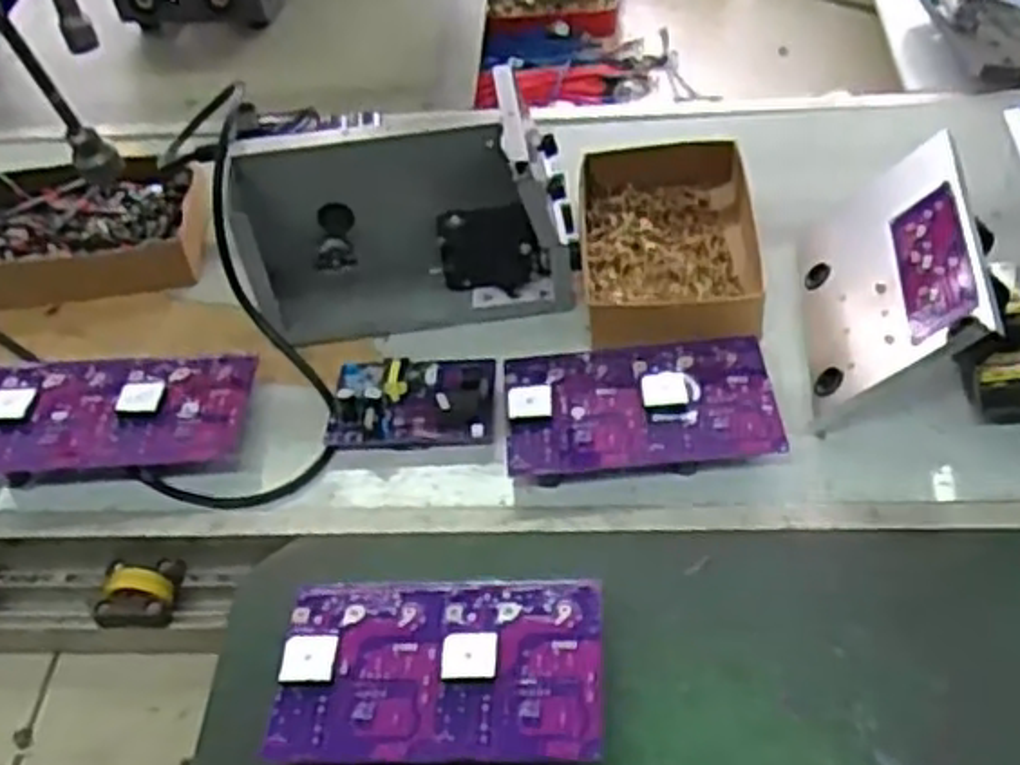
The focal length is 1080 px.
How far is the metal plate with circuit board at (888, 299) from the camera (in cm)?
83.0
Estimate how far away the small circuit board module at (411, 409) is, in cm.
83.6
